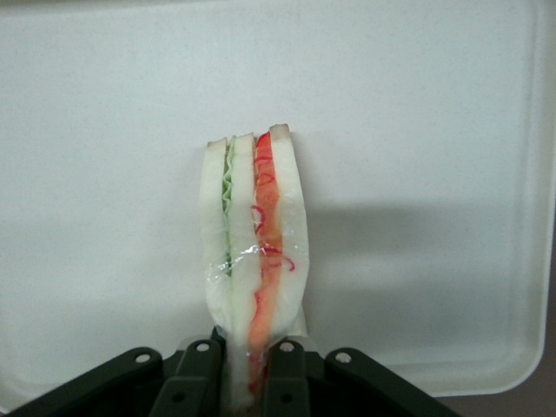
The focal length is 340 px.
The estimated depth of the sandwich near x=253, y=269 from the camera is 13cm.
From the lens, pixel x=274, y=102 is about 20cm away.
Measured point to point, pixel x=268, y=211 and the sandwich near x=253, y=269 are 3cm apart.
